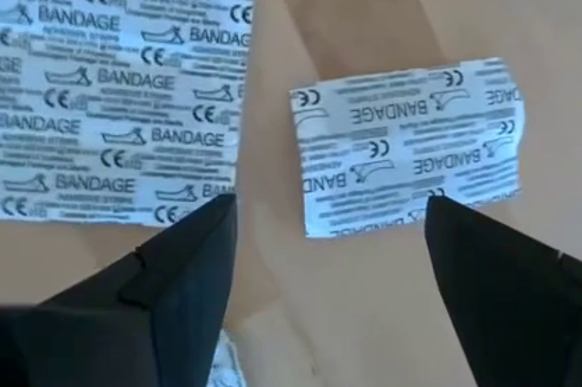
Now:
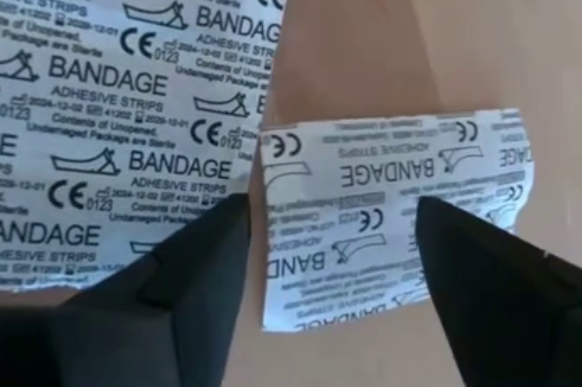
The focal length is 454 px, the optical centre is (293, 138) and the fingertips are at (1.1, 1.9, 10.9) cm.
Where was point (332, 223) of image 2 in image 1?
[348, 150]
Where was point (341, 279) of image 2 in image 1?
[361, 195]
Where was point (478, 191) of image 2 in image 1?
[469, 125]
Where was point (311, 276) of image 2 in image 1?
[337, 191]
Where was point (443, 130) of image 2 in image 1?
[432, 78]
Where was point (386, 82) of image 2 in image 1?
[393, 45]
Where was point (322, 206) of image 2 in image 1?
[338, 138]
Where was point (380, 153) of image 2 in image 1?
[381, 98]
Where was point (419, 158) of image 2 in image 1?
[413, 100]
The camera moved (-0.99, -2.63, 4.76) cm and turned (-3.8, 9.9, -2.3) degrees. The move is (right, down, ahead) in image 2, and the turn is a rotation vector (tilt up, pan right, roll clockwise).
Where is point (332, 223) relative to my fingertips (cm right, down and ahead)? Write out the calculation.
Same point in image 1: (348, 150)
Lens distortion: small
With the camera's turn undone = (348, 150) rotated by (3.8, -9.9, 2.3) degrees = (269, 120)
Disparity in y = 120 - 223 = -103 px
Pixels from centre = 120 - 138 = -18 px
Depth = (focal length × move down - pixels from centre × move ahead) / disparity = (454 × (-2.63) - (-18) × 4.76) / (-103) = (-1194.02 - (-85.68)) / (-103) = -1108.34 / (-103) = 10.8 cm
Right of the camera = (x - centre x) × depth / focal length = (332 - 293) × 10.8 / 454 = 0.9 cm
Down from the camera = (y - centre y) × depth / focal length = (223 - 138) × 10.8 / 454 = 2.0 cm
Offset = (right, down, depth) - fingertips = (0.9, 2.0, 10.8) - (1.1, 1.9, 10.9) = (-0.2, 0.1, -0.1) cm
Between the fingers? yes
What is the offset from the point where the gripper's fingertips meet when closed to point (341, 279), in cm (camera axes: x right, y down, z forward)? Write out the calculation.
Same point in image 1: (361, 195)
Lens distortion: small
With the camera's turn undone = (361, 195) rotated by (3.8, -9.9, 2.3) degrees = (280, 165)
Disparity in y = 165 - 279 = -114 px
Pixels from centre = 165 - 138 = 27 px
Depth = (focal length × move down - pixels from centre × move ahead) / disparity = (454 × (-2.63) - 27 × 4.76) / (-114) = (-1194.02 - 128.52) / (-114) = -1322.54 / (-114) = 11.6 cm
Right of the camera = (x - centre x) × depth / focal length = (341 - 293) × 11.6 / 454 = 1.2 cm
Down from the camera = (y - centre y) × depth / focal length = (279 - 138) × 11.6 / 454 = 3.6 cm
Offset = (right, down, depth) - fingertips = (1.2, 3.6, 11.6) - (1.1, 1.9, 10.9) = (0.1, 1.7, 0.7) cm
Between the fingers? no
